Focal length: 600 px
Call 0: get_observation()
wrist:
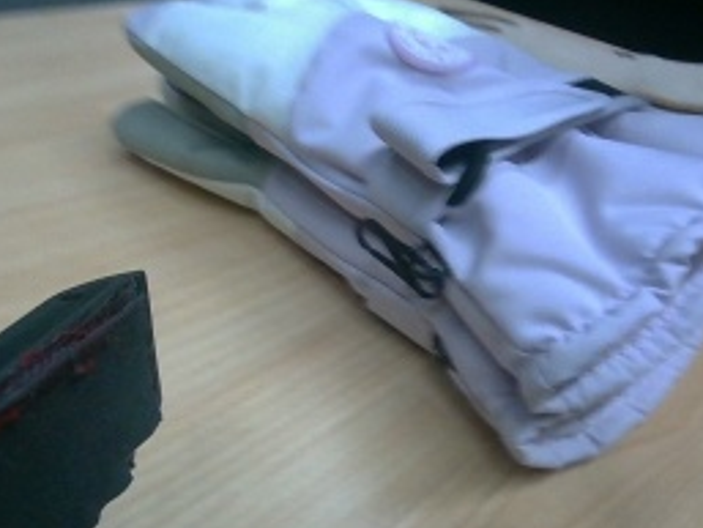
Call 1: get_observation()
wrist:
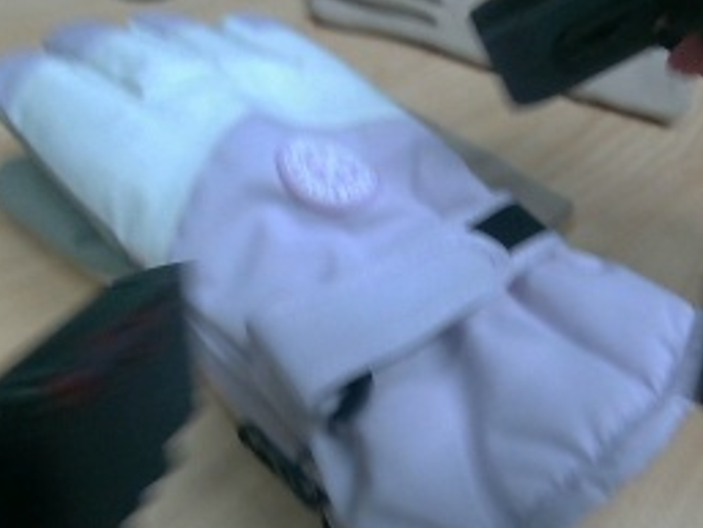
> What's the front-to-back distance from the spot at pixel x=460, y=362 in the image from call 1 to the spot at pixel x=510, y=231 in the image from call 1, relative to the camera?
About 0.026 m
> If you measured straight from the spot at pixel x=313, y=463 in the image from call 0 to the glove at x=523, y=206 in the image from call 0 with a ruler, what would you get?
About 0.082 m
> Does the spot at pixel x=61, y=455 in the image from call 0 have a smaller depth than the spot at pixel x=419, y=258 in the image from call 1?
Yes
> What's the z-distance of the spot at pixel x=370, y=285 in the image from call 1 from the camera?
About 0.144 m
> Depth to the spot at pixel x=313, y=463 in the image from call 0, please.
About 0.150 m
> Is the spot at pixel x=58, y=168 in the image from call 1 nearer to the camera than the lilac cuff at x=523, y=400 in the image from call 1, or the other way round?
The lilac cuff at x=523, y=400 in the image from call 1
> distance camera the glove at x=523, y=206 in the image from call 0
About 0.138 m
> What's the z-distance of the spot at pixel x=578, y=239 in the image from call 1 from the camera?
About 0.271 m
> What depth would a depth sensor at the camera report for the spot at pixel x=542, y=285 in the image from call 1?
About 0.154 m
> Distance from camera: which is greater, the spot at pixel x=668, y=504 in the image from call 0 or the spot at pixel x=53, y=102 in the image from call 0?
The spot at pixel x=53, y=102 in the image from call 0
